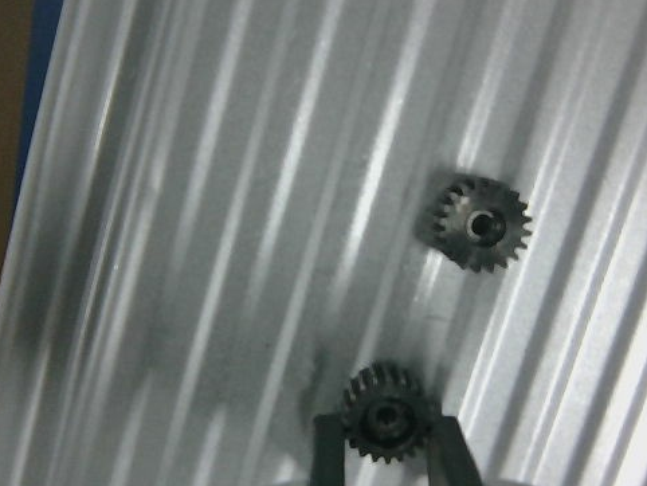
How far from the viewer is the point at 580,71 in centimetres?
14.2

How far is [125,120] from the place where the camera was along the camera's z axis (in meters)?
0.146

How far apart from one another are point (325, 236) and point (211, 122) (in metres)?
0.038

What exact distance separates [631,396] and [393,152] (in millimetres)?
86

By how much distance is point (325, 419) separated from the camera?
0.154m

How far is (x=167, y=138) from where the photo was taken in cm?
14.7

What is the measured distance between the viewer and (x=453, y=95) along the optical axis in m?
0.144

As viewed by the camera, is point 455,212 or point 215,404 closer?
point 455,212

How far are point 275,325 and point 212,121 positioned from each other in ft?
0.169

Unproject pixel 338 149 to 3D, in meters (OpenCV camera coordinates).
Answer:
(0.004, -0.022, 0.146)

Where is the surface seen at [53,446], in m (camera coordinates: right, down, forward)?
(-0.068, 0.051, 0.159)

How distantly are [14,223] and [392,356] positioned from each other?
9.8cm

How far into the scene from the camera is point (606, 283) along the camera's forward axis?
0.150m

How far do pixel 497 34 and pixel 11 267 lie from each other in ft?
0.418

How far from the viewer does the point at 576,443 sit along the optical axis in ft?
0.514

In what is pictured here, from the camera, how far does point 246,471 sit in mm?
160

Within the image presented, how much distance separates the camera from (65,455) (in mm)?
160

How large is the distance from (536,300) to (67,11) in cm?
12.9

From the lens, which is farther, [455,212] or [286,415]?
[286,415]

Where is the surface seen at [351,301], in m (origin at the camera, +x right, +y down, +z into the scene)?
(0.007, 0.014, 0.152)
